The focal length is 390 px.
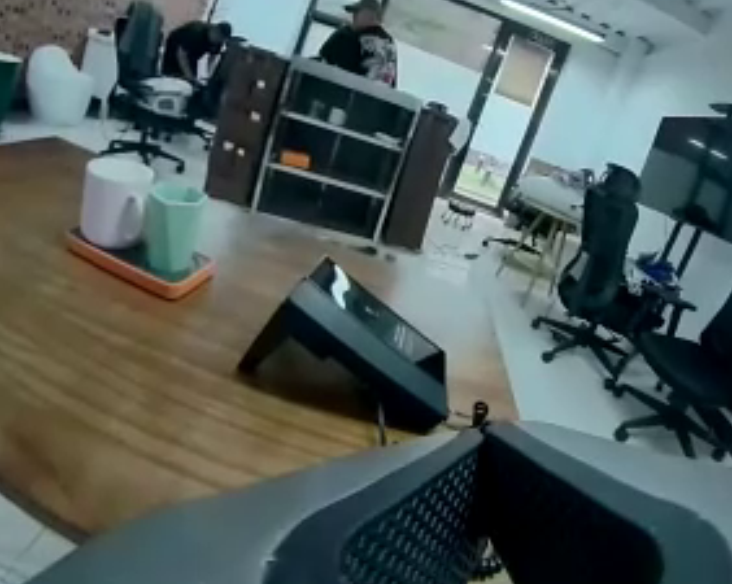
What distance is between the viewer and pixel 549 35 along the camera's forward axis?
3342mm

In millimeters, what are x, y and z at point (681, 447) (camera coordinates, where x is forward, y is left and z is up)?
(1369, -1325, -771)

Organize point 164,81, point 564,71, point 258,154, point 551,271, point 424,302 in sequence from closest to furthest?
point 424,302
point 258,154
point 164,81
point 551,271
point 564,71

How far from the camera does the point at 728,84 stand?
69.52 inches

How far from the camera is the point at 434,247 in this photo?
309.7cm

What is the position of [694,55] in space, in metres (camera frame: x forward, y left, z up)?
(2.143, -2.706, 1.943)

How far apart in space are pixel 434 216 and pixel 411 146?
6.306 ft

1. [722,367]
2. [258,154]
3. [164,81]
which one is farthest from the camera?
[164,81]

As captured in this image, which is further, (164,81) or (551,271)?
(551,271)

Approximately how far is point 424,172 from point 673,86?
258.1 centimetres

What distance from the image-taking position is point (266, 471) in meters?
0.295

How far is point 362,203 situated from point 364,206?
0.024 metres

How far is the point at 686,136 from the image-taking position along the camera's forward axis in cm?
172.6

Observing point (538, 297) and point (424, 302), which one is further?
point (538, 297)

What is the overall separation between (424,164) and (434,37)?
8.967 feet

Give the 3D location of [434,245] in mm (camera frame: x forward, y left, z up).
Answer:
(3131, -546, 371)

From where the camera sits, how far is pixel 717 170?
57.28 inches

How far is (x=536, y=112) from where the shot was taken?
372.0 cm

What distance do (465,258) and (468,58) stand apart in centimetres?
244.0

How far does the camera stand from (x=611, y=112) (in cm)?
337.3

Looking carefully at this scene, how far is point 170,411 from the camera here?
31.5 cm

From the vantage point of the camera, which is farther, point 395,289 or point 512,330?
point 512,330

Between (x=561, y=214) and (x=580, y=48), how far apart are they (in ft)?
8.591
